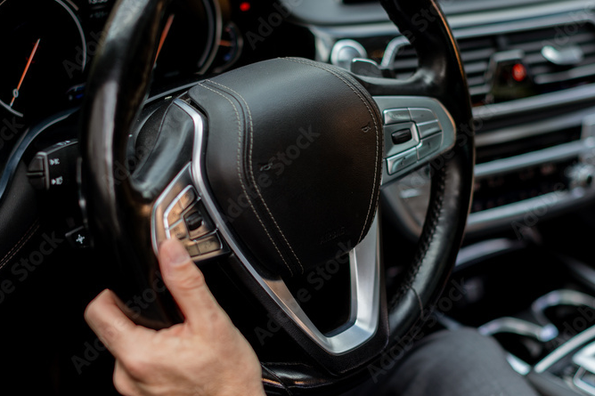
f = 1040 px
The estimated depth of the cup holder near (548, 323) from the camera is 51.1 in.
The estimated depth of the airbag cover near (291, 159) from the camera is 30.7 in.
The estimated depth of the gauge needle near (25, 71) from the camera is 35.2 in.
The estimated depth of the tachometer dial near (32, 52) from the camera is 35.4 in.
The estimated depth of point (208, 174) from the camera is 29.5 in.
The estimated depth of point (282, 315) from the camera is 31.0 in.
